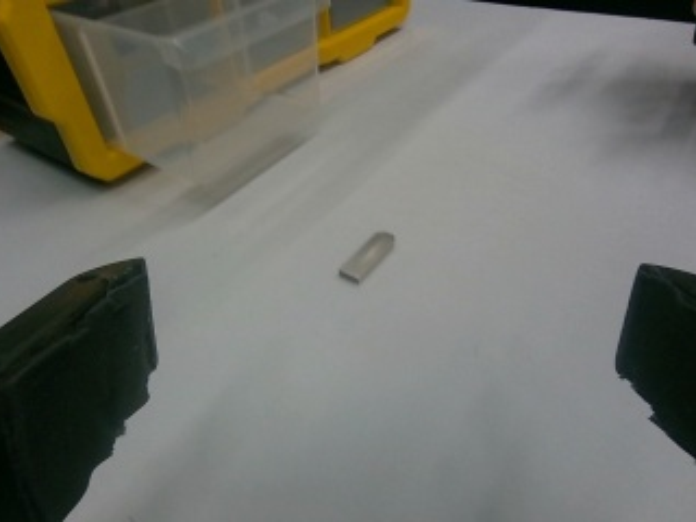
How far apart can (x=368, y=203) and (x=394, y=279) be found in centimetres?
6.6

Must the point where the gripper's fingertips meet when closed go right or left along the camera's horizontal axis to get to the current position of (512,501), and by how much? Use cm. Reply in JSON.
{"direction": "right", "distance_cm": 4.6}

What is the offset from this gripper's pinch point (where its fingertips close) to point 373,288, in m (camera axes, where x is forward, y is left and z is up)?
(0.117, -0.004, -0.006)

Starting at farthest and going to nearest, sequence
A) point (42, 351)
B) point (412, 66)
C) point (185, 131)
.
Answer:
1. point (412, 66)
2. point (185, 131)
3. point (42, 351)

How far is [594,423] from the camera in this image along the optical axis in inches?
6.85

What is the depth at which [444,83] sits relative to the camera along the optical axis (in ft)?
1.33

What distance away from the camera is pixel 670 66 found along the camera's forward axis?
408 mm

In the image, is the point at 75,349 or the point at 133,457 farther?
the point at 133,457

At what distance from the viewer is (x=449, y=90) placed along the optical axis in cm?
39.5

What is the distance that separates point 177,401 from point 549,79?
383 millimetres

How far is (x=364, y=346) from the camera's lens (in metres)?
0.20

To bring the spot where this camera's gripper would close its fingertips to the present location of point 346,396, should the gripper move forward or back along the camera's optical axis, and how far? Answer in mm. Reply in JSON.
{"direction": "forward", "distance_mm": 74}

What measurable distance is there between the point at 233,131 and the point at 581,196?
0.673ft

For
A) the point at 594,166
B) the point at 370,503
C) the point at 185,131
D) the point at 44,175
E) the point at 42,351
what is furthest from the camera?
the point at 44,175

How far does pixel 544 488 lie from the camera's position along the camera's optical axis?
0.518 ft

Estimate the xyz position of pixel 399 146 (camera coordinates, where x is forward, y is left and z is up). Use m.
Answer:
(0.331, -0.036, 0.080)

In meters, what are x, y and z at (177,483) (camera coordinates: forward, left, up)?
(0.164, 0.060, -0.078)

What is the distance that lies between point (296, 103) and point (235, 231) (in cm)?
9.9

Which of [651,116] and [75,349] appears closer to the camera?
[75,349]

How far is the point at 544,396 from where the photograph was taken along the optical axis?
0.18 m

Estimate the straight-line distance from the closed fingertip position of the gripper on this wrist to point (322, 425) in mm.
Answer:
86

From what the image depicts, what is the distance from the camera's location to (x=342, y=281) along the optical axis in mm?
235

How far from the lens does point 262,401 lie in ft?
0.61

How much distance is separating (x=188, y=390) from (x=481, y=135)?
0.848 feet

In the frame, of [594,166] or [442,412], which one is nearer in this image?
[442,412]

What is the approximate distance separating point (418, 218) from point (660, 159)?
16.6cm

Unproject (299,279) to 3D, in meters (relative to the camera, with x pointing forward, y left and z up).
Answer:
(0.238, 0.025, -0.009)
